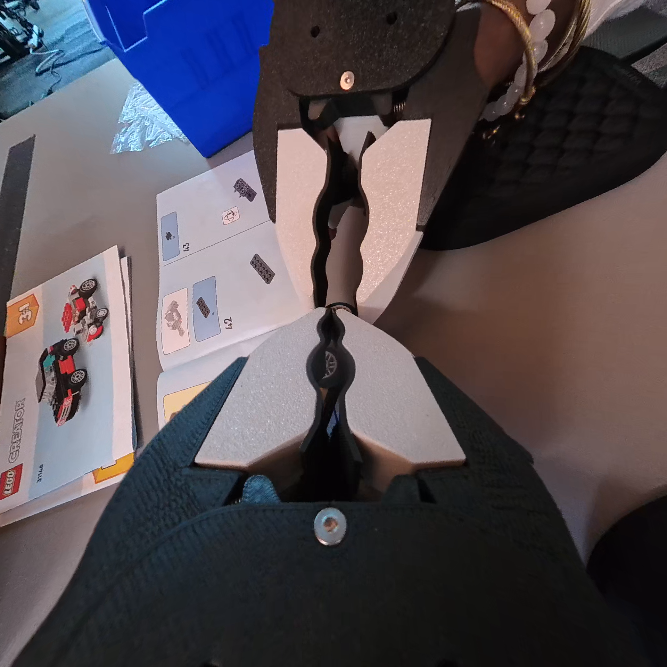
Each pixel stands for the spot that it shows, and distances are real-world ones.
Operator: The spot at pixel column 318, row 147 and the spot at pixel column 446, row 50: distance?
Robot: I get 5.6 cm.
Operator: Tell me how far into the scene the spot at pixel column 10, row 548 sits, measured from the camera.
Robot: It's 19.2 cm away.
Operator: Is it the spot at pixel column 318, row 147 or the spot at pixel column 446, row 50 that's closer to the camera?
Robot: The spot at pixel column 446, row 50 is closer.
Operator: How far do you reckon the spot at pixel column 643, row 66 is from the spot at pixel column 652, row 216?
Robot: 156.0 cm
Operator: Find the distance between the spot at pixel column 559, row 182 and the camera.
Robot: 16.9 cm from the camera.
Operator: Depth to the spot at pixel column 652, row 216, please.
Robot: The depth is 16.7 cm.
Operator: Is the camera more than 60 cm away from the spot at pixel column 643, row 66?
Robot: yep
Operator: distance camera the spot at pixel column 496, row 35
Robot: That's 13.0 cm.
